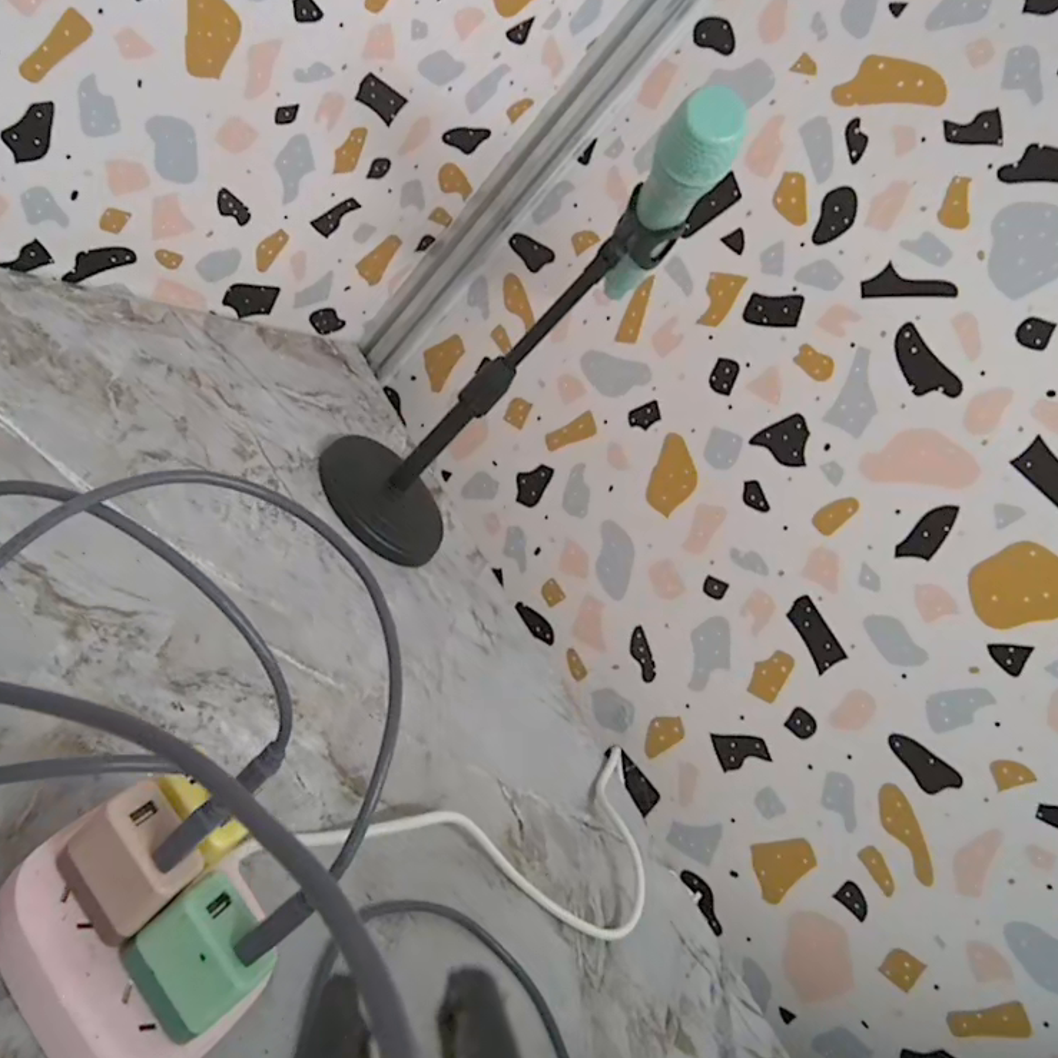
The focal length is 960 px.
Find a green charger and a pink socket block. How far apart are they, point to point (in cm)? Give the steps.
Green charger: at (186, 967), depth ≈ 34.6 cm
Pink socket block: at (110, 1050), depth ≈ 34.5 cm
Gap in the image plane ≈ 3.8 cm
Depth gap = 34.6 − 34.5 = 0.1 cm
Total distance = √(gap in the image plane² + depth gap²) = √(3.8² + 0.1²) = 3.8 cm
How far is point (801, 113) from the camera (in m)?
0.722
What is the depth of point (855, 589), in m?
0.692
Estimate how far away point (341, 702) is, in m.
0.587
